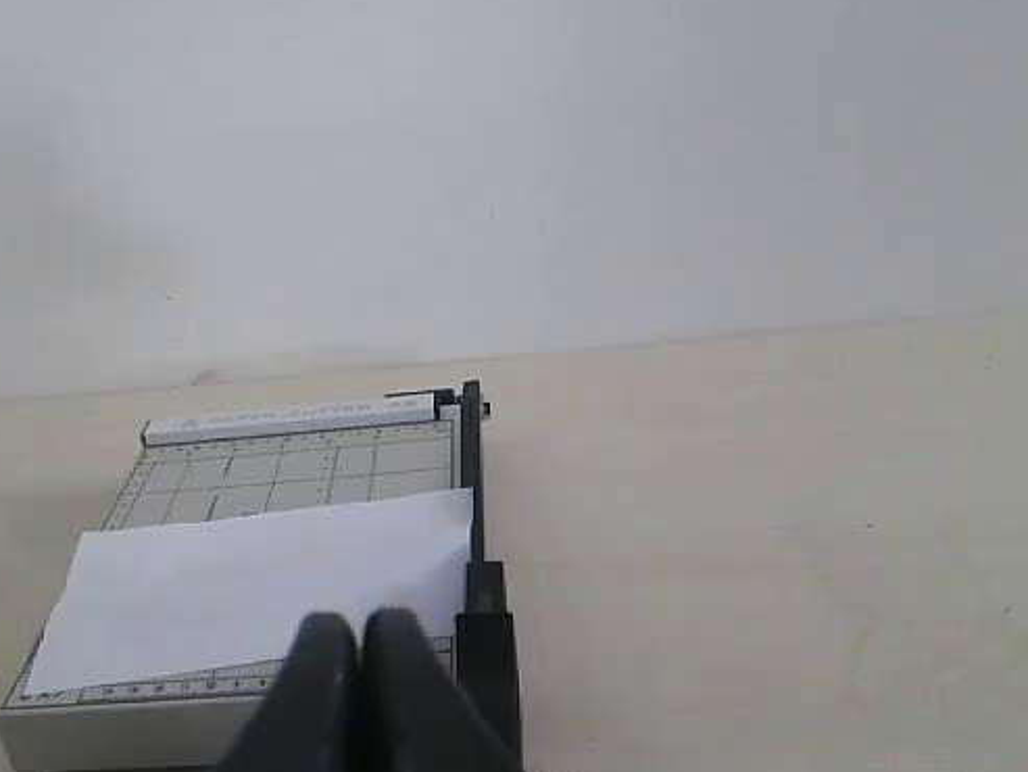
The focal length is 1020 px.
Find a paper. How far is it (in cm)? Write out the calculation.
Location: (161, 599)
Edge pixels: (54, 614), (465, 561)
Size in the image = sqrt((465 - 54)^2 + (614 - 561)^2) = 414 px
True size ≈ 17.7 cm
Distance from the camera = focal length * true size / size in the image = 1020 * 17.7 / 414 = 43.6 cm
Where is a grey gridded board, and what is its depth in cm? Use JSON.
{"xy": [180, 718], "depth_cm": 38.3}
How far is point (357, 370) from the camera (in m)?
0.711
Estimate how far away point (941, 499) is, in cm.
48.3
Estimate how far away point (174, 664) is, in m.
0.400
